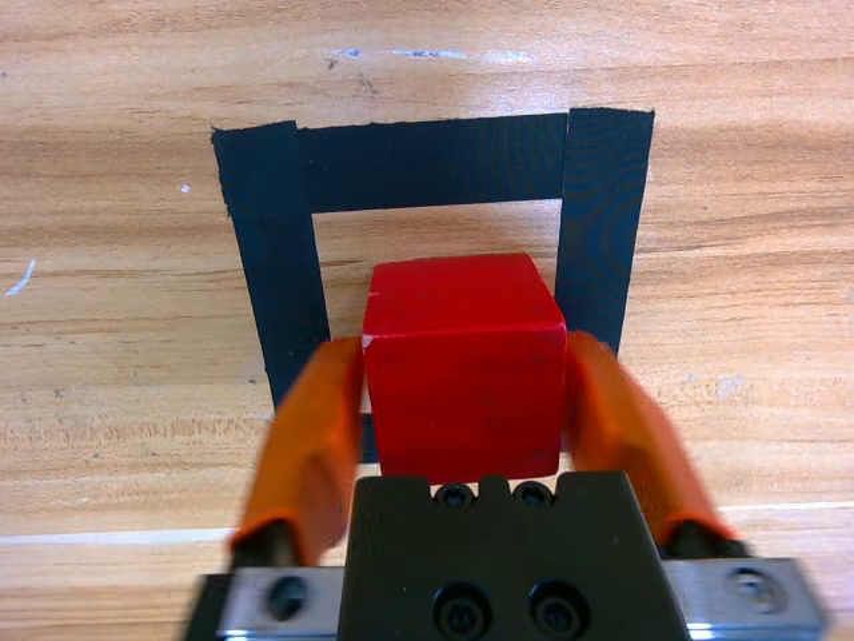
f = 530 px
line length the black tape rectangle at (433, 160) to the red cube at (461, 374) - 5 cm
